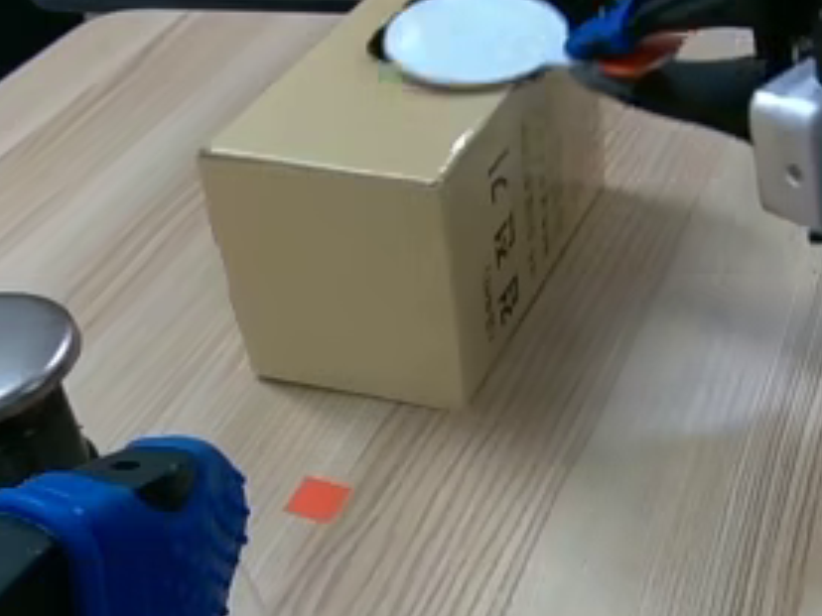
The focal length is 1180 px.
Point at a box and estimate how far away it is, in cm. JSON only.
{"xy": [394, 221], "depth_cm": 40.9}
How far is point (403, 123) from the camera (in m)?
0.419
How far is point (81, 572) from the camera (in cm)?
10.0
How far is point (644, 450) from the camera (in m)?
0.428
